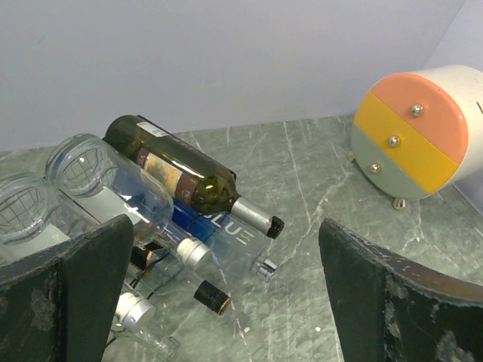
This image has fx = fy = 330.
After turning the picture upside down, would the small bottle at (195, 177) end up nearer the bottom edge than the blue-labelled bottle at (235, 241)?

yes

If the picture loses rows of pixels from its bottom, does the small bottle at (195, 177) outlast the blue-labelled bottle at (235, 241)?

yes

